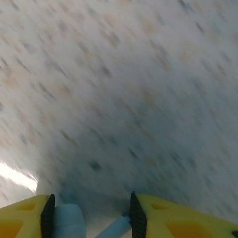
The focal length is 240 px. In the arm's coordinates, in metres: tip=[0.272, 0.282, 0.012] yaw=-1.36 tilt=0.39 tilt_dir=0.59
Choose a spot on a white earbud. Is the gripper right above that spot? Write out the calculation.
White earbud: pixel (74, 236)
Going straight down, the gripper lands at: (93, 203)
Gap right in the image ≈ -0.004 m
Gap up in the image ≈ -0.006 m
Image right, in the arm's axes = (cos(yaw), sin(yaw)) = (cos(-1.36), sin(-1.36)) = (0.209, -0.978)
Image up, in the arm's axes = (-sin(yaw), cos(yaw)) = (0.978, 0.209)
Move = gap right × image right + gap up × image up = -0.004 × (0.209, -0.978) + (-0.006) × (0.978, 0.209) = (-0.007, 0.003) m
Target = tip + move = (0.272, 0.282) + (-0.007, 0.003) = (0.265, 0.285) m
Distance to move = √((-0.007)² + 0.003²) = 0.008 m
Lined up (within 0.02 m)? 0.008 < 0.02, so yes
